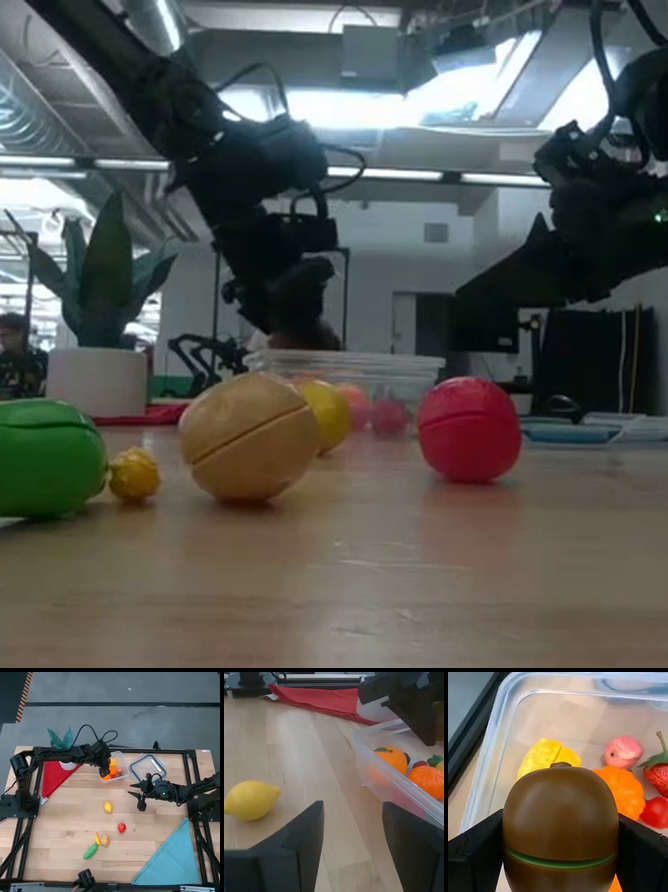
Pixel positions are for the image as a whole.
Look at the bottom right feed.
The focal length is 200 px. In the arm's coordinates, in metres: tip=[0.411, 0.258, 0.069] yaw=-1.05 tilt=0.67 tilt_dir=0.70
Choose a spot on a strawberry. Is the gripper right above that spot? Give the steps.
Strawberry: pixel (666, 774)
Spot straight below the gripper: (557, 818)
Offset right in the picture: about 0.082 m
Offset up in the picture: about 0.038 m
Picture right, in the arm's axes = (cos(yaw), sin(yaw)) = (cos(-1.05), sin(-1.05)) = (0.498, -0.867)
Picture up, in the arm's axes = (-sin(yaw), cos(yaw)) = (0.867, 0.498)
Move = offset right * picture right + offset up * picture up = 0.082 * (0.498, -0.867) + 0.038 * (0.867, 0.498) = (0.074, -0.052) m
Target = tip + move = (0.411, 0.258) + (0.074, -0.052) = (0.485, 0.206) m
Length of the move = sqrt(0.074^2 + (-0.052)^2) = 0.090 m
Lined up (within 0.02 m)? 0.090 >= 0.02, so no
